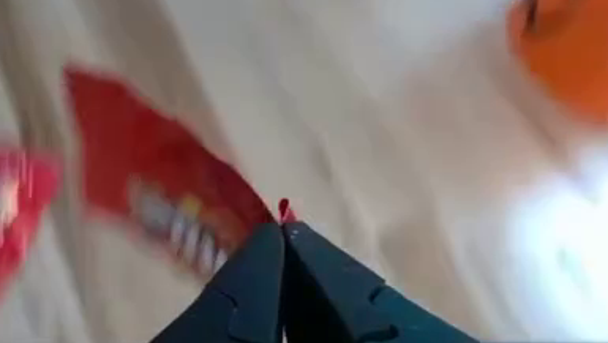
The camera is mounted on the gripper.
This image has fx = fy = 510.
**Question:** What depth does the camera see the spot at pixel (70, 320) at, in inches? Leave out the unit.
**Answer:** 7.3

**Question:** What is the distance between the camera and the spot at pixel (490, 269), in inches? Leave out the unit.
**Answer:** 10.4

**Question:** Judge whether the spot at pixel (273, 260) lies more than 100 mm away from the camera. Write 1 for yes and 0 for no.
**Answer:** 0

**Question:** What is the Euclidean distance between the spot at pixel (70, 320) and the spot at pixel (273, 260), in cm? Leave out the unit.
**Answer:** 13.8

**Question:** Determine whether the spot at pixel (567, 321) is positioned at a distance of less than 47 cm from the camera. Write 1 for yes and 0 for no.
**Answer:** 1

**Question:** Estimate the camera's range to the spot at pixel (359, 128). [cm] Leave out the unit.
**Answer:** 27.3

